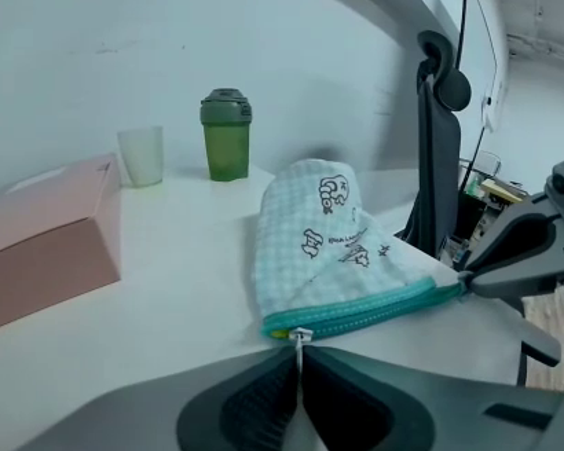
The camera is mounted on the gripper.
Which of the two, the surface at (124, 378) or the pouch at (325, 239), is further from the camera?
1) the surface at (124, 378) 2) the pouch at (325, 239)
2)
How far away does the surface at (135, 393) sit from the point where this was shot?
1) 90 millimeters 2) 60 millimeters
1)
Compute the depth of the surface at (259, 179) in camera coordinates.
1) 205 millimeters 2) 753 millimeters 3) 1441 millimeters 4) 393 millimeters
4)
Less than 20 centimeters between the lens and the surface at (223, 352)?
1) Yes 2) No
1)
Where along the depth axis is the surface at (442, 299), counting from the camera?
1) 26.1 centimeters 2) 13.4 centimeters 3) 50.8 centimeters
2)
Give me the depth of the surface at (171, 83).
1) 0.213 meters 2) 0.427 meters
2)
